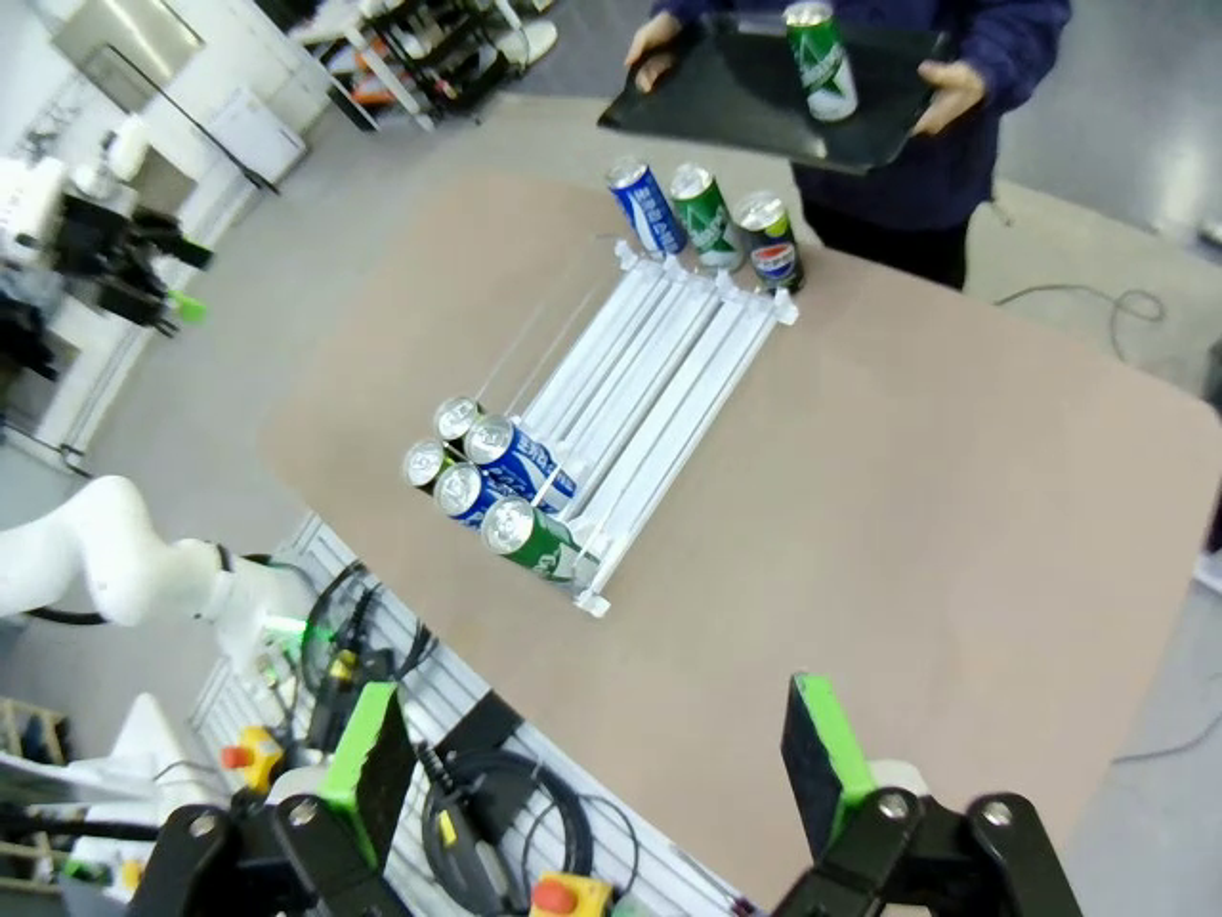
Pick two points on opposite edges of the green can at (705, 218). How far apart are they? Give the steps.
Real span ≈ 5.1 cm
Endpoints: (685, 228), (729, 208)
Span in the image = √((729 - 685)² + (228 - 208)²) = 48 px
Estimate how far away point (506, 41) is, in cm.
283.4
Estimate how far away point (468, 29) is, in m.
2.57
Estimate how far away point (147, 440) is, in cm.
316.1
